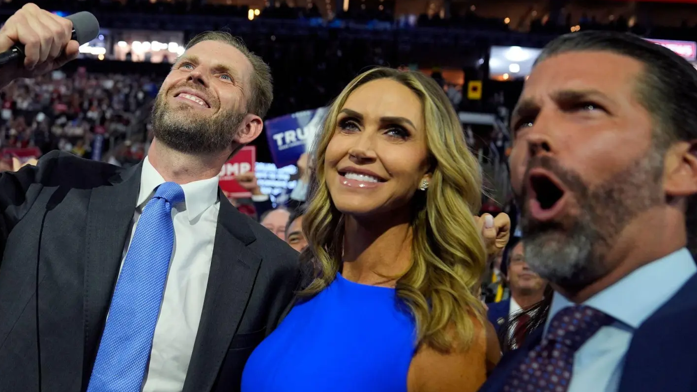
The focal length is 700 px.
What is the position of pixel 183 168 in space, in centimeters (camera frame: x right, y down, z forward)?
(-47, -8, 200)

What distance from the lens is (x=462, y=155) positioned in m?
1.78

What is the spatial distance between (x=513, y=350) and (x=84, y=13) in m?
1.19

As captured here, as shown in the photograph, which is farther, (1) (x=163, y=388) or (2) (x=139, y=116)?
(2) (x=139, y=116)

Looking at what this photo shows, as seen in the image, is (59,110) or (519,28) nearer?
(59,110)

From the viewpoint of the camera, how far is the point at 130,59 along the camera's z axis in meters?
18.1

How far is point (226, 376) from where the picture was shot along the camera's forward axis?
177 centimetres

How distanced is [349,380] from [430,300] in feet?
0.89

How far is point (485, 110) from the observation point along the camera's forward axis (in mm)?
15212

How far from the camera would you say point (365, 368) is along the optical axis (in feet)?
5.12

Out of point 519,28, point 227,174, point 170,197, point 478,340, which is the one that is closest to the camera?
point 478,340

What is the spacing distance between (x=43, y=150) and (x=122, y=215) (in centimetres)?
1319

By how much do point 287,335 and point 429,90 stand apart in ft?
2.35

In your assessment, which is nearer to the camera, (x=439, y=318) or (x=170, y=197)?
(x=439, y=318)

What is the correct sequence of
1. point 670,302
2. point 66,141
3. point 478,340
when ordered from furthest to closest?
1. point 66,141
2. point 478,340
3. point 670,302

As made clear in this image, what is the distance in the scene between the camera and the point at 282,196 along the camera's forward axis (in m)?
9.35

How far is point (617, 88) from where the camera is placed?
3.32 ft

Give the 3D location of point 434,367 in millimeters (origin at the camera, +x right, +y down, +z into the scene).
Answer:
(186, 371, 1521)

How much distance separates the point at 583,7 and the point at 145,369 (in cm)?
2436

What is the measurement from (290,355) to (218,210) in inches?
22.7

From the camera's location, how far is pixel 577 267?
1005 mm

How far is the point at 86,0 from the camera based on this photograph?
61.5 ft

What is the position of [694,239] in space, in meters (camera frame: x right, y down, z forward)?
(0.52, 0.07, 1.05)
